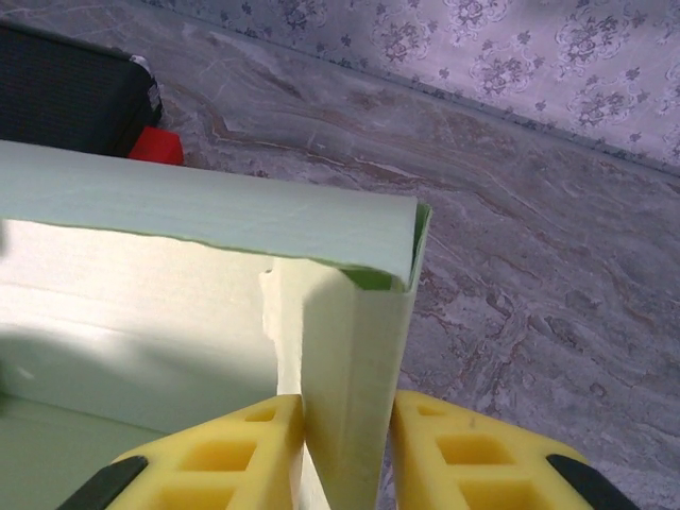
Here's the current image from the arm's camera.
[request] If grasping right here misses the red block at x=159, y=146, should the retry be further to the right or left in the camera view? Format: JSON
[reply] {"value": "left"}
[request] Does the right side of the frame lie nearer to the black case at x=79, y=96 than the left side does? Format: JSON
[reply] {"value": "no"}
